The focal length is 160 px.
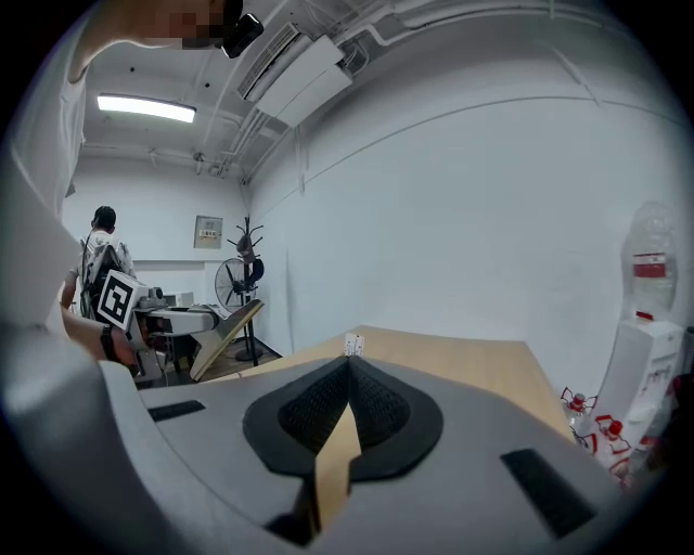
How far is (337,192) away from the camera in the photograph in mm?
1312

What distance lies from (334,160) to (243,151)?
1880mm

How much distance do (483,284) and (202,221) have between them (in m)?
3.676

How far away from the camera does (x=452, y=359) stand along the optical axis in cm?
57.2

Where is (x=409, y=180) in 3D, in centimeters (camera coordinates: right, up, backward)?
(38.5, 59.8, -92.2)

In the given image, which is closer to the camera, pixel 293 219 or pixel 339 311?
pixel 339 311

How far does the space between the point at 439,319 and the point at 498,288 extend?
349mm

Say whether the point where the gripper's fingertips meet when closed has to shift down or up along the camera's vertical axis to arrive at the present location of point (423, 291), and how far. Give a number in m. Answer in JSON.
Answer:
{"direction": "down", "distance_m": 0.041}

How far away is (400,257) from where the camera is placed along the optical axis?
98.6 cm

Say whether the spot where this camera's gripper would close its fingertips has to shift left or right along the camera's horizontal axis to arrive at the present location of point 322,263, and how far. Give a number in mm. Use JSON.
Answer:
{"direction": "left", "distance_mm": 222}

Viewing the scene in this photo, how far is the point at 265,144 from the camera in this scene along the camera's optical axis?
6.711 ft

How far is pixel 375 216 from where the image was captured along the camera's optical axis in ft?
3.572

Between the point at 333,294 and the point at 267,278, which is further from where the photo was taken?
the point at 267,278

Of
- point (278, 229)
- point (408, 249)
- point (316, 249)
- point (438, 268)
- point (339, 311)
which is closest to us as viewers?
point (438, 268)

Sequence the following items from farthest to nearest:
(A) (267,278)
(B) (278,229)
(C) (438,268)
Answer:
(A) (267,278) → (B) (278,229) → (C) (438,268)

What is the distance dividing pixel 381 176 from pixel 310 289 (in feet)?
3.792

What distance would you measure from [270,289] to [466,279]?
7.249ft

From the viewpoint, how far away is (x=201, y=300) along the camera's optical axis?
2182 millimetres

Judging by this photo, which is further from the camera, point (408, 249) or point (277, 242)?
point (277, 242)

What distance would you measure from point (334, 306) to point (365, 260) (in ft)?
1.590

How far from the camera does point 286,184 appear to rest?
1.859m

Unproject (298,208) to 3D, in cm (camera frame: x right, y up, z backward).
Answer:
(-54.2, 72.2, -168.0)

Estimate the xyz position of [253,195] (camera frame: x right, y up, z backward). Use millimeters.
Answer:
(-1808, 1504, -2687)

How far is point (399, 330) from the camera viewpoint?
99.2cm

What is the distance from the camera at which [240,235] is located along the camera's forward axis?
8.829ft

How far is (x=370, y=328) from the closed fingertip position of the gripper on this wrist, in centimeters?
103.0

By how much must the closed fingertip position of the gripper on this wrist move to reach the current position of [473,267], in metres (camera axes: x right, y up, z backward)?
(0.649, 0.092, -0.619)
